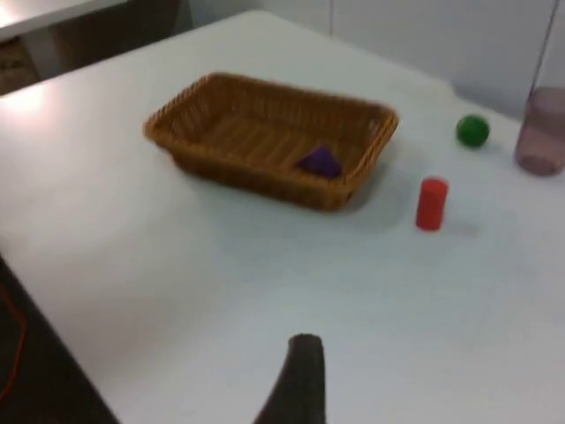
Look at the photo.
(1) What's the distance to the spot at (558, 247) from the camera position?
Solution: 59.1 centimeters.
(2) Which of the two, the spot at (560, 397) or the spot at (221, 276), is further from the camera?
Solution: The spot at (221, 276).
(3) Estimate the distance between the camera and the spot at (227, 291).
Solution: 55.6 centimeters.
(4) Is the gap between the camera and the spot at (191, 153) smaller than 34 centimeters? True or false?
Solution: False.
